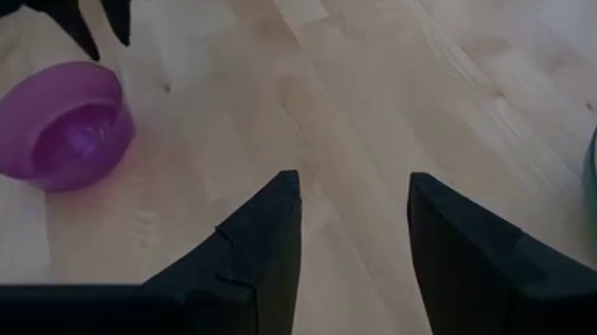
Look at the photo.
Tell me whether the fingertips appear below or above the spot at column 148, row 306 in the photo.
Above
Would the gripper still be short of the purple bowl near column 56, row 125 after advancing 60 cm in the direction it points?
No
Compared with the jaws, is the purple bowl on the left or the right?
Left
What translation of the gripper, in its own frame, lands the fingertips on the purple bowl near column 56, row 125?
Left: 24.2 cm, down: 11.0 cm, forward: 30.9 cm
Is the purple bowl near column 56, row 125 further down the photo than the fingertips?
No
